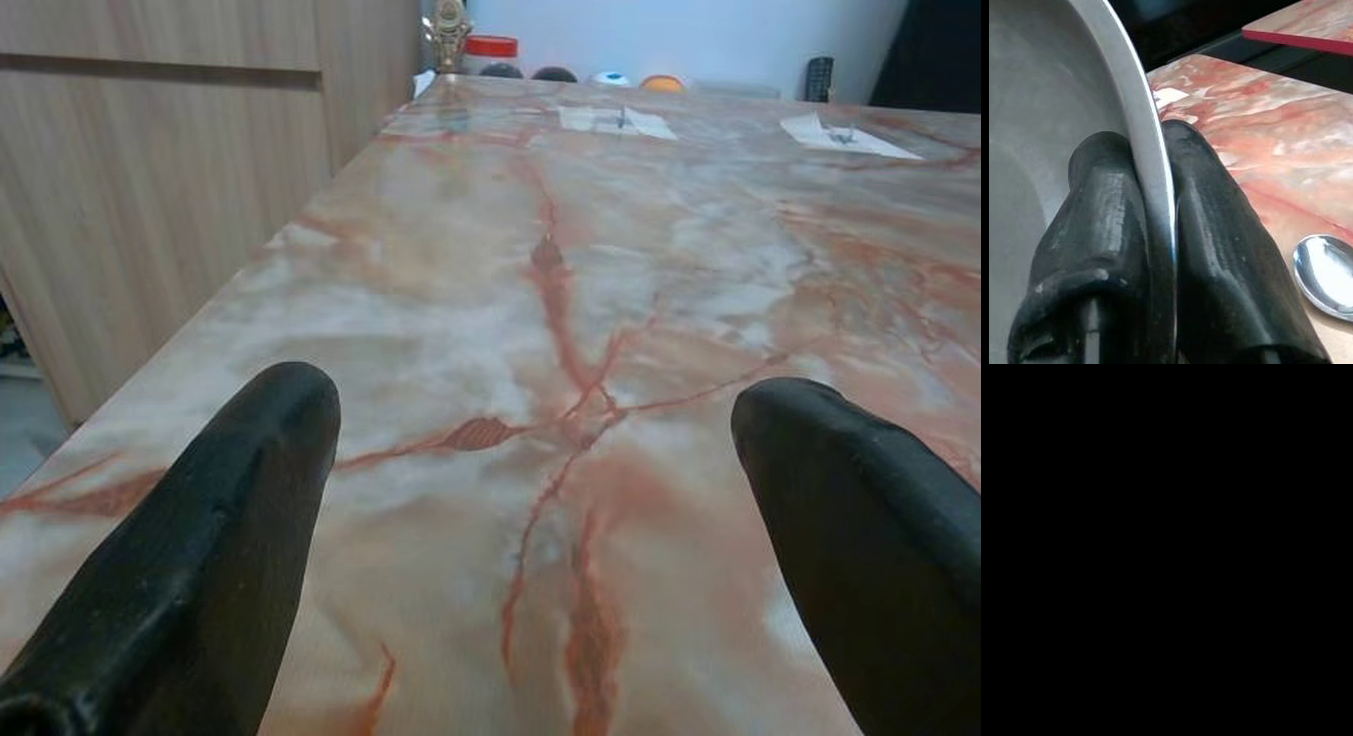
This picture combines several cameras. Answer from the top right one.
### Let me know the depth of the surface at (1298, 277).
About 22.0 cm

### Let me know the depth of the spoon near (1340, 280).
About 21.9 cm

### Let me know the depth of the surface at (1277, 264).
About 6.4 cm

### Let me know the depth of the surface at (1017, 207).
About 12.7 cm

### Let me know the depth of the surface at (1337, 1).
About 74.0 cm

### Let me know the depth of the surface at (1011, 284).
About 12.4 cm

